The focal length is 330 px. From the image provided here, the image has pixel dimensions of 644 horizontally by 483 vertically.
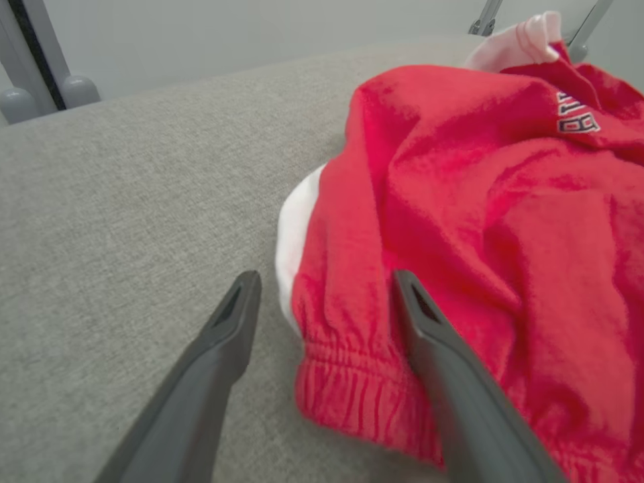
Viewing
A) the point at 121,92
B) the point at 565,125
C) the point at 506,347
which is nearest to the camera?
the point at 506,347

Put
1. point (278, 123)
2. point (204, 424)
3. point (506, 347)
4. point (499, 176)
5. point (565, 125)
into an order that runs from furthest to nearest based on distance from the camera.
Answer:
point (278, 123) → point (565, 125) → point (499, 176) → point (506, 347) → point (204, 424)

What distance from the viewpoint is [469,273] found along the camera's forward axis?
0.11 metres

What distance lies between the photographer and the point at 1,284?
0.362 ft

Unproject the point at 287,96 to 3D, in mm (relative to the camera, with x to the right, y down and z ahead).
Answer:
(-23, -98, 226)

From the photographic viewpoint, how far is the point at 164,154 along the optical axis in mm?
167

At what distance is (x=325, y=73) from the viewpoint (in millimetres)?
259

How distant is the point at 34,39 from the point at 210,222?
45.4 cm

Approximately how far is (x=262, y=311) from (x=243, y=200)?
0.06 m

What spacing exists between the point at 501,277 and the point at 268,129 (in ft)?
0.48

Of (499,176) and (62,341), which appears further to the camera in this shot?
(499,176)

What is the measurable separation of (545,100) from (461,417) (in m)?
0.16

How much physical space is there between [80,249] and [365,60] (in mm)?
265

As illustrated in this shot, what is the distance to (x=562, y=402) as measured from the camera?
84 mm

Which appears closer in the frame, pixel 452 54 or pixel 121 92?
pixel 452 54

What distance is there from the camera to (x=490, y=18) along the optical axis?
88.8 cm

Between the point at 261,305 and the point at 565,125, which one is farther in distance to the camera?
the point at 565,125

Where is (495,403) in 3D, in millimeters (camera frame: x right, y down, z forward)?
(33, 31, 60)

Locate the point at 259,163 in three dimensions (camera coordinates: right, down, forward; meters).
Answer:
(-0.031, -0.039, 0.170)

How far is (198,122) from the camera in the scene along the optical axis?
0.19 meters

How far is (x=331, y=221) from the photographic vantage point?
106mm

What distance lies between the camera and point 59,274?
11.5cm

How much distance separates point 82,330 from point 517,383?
0.437 ft
